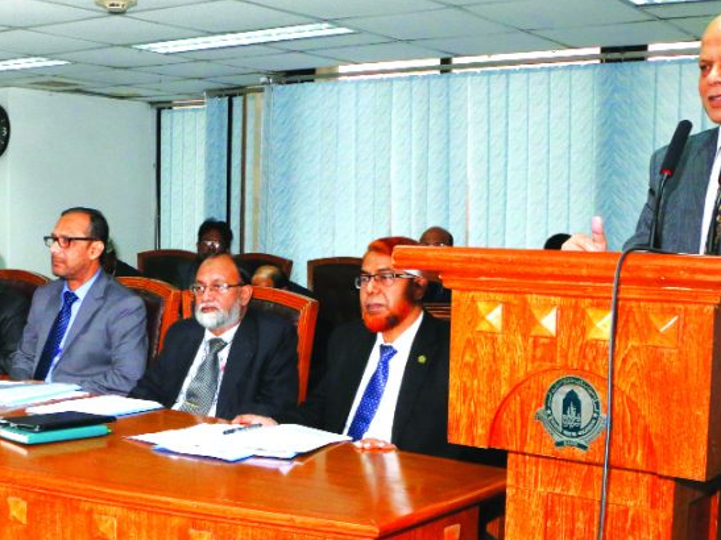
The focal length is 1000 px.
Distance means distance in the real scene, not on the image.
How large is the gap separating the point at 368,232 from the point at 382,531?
602cm

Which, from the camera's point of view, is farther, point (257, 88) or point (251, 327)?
point (257, 88)

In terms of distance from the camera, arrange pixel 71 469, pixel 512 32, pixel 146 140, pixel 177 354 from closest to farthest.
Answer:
pixel 71 469 < pixel 177 354 < pixel 512 32 < pixel 146 140

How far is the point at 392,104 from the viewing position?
289 inches

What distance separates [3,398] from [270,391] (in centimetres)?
80

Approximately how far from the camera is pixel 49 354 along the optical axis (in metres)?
3.67

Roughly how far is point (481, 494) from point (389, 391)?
38.6 inches

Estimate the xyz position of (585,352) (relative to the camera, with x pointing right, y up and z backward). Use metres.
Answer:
(0.27, -0.10, -1.20)

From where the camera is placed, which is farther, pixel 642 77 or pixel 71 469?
pixel 642 77

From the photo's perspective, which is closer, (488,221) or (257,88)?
(488,221)

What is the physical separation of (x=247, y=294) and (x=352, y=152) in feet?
14.4

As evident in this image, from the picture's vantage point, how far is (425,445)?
2.63 m

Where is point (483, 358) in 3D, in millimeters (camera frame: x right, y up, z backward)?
(159, -115, -1287)

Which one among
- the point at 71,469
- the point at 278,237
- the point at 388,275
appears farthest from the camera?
the point at 278,237

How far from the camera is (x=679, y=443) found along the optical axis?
114 cm

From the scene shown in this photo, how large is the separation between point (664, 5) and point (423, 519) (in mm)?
4204

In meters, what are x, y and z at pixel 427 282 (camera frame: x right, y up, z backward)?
(0.20, -0.04, -2.99)

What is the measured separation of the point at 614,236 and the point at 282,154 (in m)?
2.81

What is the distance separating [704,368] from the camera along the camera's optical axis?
44.2 inches

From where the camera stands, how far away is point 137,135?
943cm

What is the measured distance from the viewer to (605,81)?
6.44 meters

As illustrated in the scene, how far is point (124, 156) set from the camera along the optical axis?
9.33 m

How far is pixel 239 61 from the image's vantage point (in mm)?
7234
